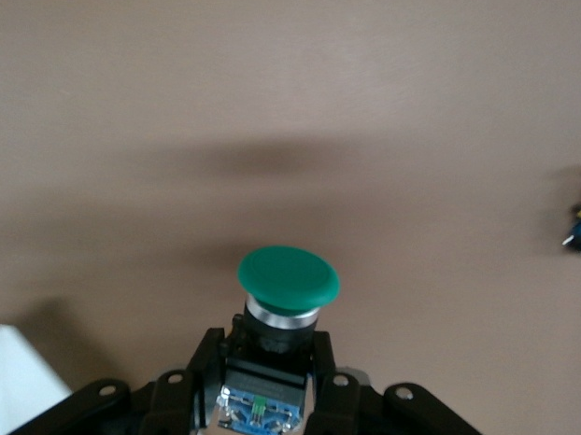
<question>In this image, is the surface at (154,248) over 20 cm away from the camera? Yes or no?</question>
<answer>Yes</answer>
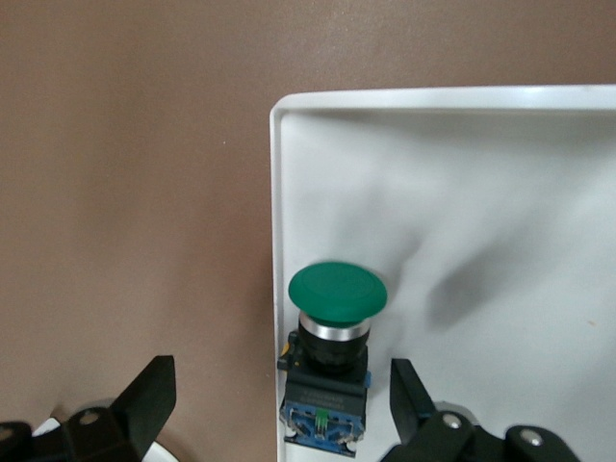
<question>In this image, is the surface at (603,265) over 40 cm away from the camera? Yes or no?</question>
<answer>No</answer>
